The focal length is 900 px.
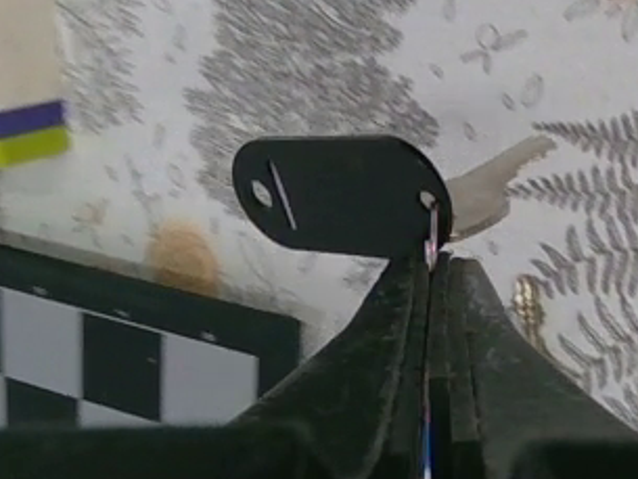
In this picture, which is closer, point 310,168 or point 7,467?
point 7,467

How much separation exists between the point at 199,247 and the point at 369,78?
0.092 m

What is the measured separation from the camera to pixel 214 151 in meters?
0.316

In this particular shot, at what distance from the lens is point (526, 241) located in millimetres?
274

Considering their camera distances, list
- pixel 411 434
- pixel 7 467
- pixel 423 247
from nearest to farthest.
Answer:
pixel 7 467 < pixel 411 434 < pixel 423 247

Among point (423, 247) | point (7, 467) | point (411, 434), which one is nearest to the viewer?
point (7, 467)

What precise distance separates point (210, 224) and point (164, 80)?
0.172 ft

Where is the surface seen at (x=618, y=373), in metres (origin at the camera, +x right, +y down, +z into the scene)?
(0.093, 0.042, 0.272)

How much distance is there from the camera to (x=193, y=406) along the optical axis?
32.5cm

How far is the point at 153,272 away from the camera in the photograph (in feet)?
1.126

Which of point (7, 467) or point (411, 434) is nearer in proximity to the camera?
point (7, 467)

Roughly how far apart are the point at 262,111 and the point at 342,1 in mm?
48

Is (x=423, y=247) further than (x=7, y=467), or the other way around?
(x=423, y=247)

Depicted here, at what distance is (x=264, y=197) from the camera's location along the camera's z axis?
0.551ft

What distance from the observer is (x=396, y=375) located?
9.1 cm

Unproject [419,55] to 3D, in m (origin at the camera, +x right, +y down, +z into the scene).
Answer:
(0.031, -0.057, 0.272)

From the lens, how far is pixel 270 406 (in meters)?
0.085

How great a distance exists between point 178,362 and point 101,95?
0.322 feet

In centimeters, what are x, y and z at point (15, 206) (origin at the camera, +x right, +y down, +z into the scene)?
(-11.4, -1.4, 36.4)

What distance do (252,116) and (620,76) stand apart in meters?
0.123

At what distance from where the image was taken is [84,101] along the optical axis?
1.099 ft

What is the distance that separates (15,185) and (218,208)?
90mm

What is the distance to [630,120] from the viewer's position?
248 millimetres
